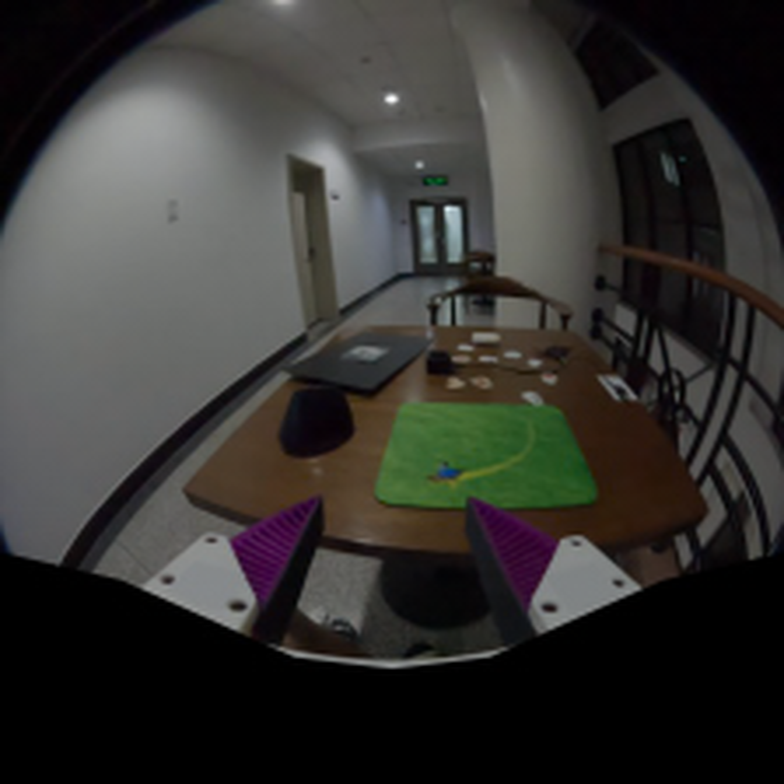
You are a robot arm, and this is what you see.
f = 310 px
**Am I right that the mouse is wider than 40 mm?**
yes

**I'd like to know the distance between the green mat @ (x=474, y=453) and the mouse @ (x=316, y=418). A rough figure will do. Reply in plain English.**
Close to 209 mm.

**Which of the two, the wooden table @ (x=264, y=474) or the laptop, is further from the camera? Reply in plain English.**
The laptop sits farther back.

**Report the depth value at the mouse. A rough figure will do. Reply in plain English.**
About 398 mm from the camera.

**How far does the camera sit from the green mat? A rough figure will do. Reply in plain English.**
I'd say 370 mm.

